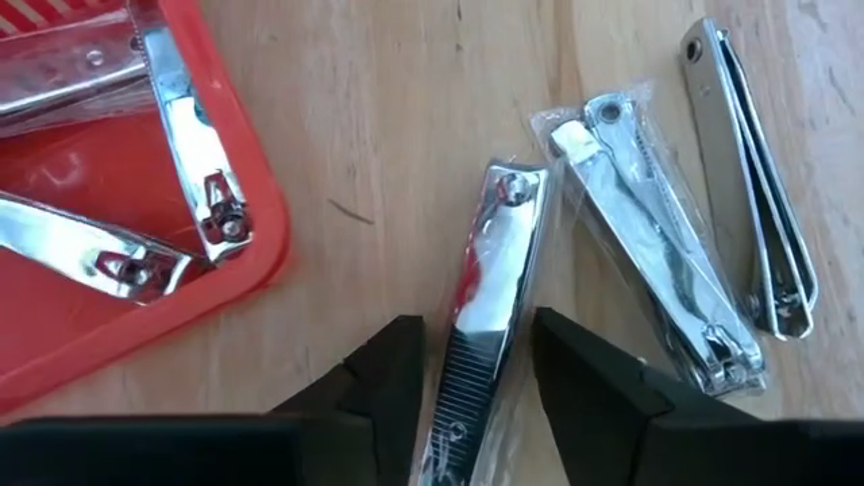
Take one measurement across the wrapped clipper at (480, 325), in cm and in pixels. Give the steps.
True span ≈ 1.4 cm
Edge pixels: (450, 318), (513, 333)
Span in the image = sqrt((513 - 450)^2 + (333 - 318)^2) = 65 px
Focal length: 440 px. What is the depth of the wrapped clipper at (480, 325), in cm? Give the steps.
Depth = focal length * true span / span in the image = 440 * 1.4 / 65 = 9.5 cm
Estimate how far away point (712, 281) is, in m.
0.10
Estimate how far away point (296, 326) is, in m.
0.10
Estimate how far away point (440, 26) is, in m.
0.11
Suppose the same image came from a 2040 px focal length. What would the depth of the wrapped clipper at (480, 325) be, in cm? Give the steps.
Depth = focal length * true span / span in the image = 2040 * 1.4 / 65 = 43.9 cm
